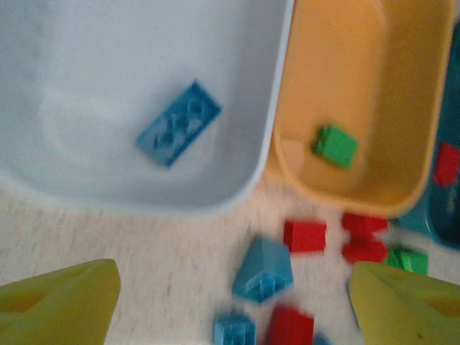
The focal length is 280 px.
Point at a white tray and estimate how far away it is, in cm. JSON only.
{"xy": [91, 68], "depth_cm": 20.2}
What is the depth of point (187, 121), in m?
0.21
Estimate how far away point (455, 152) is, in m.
0.31
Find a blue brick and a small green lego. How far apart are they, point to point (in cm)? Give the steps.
Blue brick: pixel (176, 129), depth ~ 20.8 cm
Small green lego: pixel (334, 145), depth ~ 26.7 cm
Offset in the image plane ~ 14.0 cm
Depth offset = 26.7 - 20.8 = 5.9 cm
Distance = sqrt(offset in the image plane**2 + depth offset**2) = sqrt(14.0**2 + 5.9**2) = 15.2 cm
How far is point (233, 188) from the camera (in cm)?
18.9
